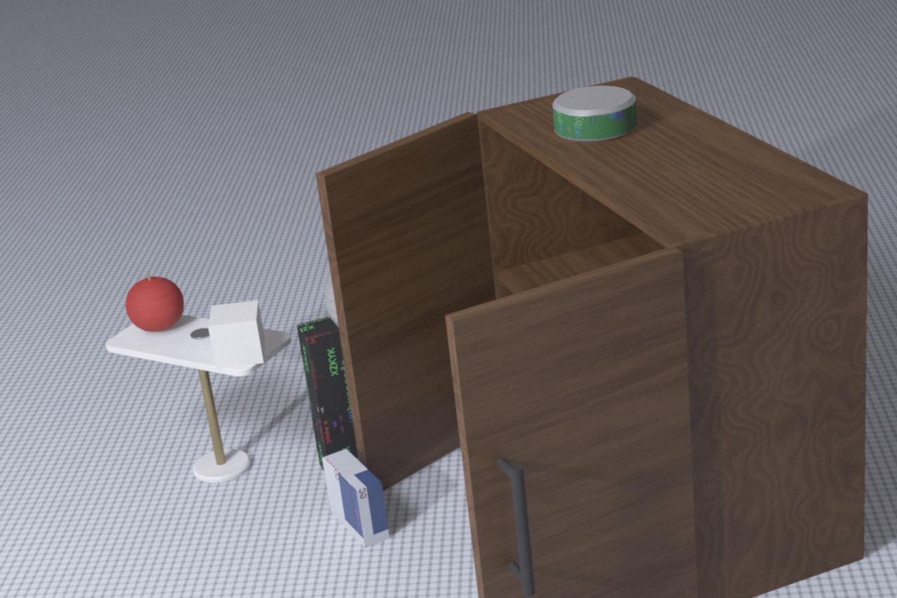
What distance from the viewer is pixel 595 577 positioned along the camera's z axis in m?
1.388

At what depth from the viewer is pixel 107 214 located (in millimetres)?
2625

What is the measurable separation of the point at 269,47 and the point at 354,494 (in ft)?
6.687

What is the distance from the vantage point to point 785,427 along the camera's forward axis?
4.691 ft

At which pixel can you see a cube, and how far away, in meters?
(237, 334), 1.660 meters

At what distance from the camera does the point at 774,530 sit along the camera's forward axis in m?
1.472

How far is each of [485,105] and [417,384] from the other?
1306mm

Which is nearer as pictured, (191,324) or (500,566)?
(500,566)

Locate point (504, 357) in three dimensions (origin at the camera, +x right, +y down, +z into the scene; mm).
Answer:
(45, 48, 1261)

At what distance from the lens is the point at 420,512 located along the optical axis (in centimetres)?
169.0

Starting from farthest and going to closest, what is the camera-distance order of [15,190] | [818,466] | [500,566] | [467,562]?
[15,190] > [467,562] > [818,466] > [500,566]

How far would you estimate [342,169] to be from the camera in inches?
61.98

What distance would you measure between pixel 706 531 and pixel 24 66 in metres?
2.549

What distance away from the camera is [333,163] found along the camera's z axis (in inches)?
107.78

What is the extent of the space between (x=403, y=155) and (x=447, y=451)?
1.205 ft

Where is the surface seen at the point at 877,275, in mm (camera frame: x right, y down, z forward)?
(582, -32, 2103)

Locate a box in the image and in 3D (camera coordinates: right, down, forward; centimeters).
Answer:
[326,387], at (-13.5, 9.8, 172.2)

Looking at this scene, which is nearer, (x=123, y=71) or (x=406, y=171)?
(x=406, y=171)

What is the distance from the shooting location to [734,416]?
1.402 metres
